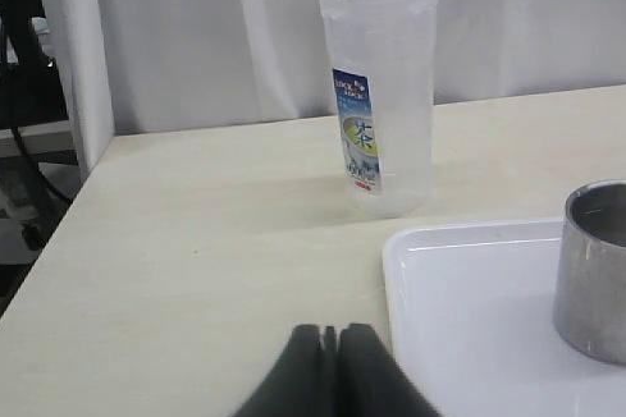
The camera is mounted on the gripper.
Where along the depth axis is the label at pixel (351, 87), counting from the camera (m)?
0.448 m

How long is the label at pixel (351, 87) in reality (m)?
0.094 m

